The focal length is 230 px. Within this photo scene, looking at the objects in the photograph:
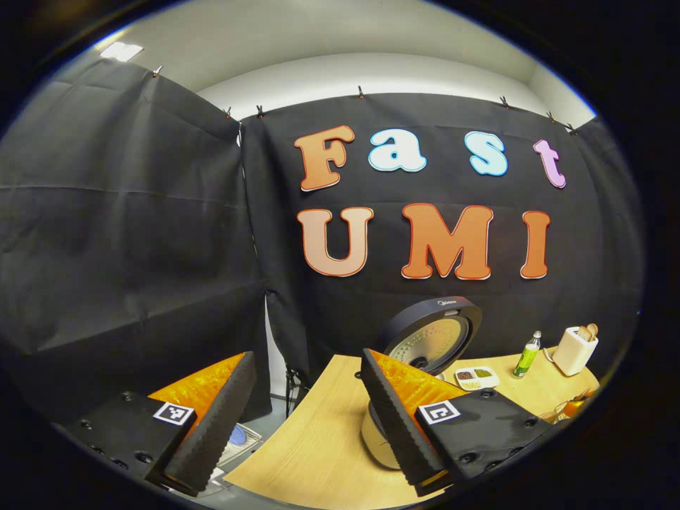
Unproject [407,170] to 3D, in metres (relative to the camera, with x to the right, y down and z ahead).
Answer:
(0.276, -0.373, 0.809)

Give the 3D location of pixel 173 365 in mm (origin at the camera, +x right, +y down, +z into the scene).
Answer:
(-474, 379, 458)

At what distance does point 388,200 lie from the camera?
2.733ft

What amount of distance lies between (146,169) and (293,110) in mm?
751

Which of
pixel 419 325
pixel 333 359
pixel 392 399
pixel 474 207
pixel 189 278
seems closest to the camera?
pixel 392 399

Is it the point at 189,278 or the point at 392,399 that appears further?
the point at 189,278

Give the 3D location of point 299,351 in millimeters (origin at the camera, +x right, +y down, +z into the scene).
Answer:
(-191, 566, 1055)

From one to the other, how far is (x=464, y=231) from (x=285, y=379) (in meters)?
1.218

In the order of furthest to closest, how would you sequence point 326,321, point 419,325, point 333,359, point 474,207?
point 326,321 > point 333,359 > point 474,207 > point 419,325

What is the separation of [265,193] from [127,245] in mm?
651

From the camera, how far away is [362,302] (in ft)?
2.919

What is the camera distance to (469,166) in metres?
0.744

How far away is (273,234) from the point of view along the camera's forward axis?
958mm

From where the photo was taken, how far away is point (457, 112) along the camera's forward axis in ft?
2.385

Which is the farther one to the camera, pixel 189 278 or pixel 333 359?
pixel 333 359

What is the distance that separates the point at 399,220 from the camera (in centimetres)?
82.7

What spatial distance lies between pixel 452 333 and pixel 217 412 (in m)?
0.433

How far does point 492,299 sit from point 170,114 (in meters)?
1.460

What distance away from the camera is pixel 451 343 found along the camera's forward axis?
15.73 inches

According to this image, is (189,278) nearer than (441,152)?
Yes

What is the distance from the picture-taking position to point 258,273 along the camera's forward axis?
982 millimetres

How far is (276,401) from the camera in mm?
1126

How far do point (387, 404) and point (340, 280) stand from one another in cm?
82.4
